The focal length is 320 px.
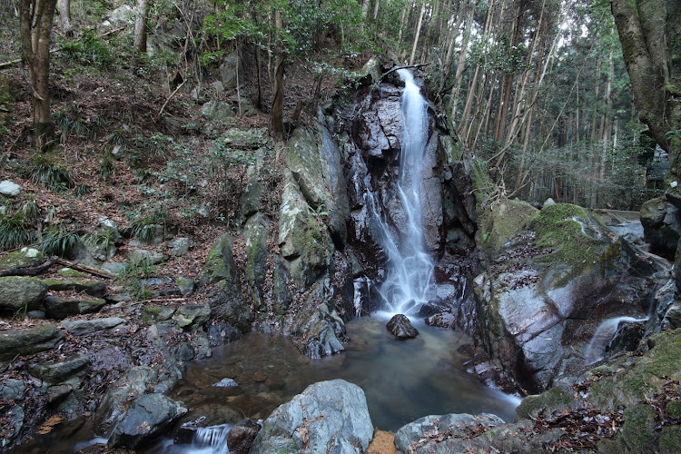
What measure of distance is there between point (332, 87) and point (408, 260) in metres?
7.88

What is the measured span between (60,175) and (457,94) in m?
18.7

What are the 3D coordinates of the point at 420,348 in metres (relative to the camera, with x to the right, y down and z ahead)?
(1.87, 2.82, 7.41)

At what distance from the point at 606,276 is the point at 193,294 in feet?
27.5

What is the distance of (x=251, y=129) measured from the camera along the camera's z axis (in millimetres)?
10672

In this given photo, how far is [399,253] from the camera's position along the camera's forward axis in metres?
11.3

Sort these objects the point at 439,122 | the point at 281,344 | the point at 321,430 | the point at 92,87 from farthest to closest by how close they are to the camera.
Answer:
1. the point at 439,122
2. the point at 92,87
3. the point at 281,344
4. the point at 321,430

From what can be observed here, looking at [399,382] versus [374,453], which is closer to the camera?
[374,453]

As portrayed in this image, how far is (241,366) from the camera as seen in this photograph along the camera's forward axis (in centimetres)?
591

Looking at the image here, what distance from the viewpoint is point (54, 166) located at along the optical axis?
23.9 feet

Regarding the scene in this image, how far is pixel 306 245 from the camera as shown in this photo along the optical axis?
26.4ft

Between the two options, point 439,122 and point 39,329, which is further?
point 439,122

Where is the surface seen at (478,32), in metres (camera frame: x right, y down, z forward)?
(10.14, -14.36, 23.44)

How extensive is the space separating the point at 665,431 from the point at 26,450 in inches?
240

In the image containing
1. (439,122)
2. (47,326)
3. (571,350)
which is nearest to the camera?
(47,326)

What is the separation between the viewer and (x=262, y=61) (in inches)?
546

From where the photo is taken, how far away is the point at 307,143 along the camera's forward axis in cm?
1070

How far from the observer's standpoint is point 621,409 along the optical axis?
2.81 m

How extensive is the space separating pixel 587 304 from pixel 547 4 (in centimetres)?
1812

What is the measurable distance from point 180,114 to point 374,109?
24.6ft

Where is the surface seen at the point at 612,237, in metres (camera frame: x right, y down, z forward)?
(5.91, 0.23, 6.91)

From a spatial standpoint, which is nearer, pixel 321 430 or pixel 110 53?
pixel 321 430

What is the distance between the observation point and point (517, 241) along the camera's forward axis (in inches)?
331
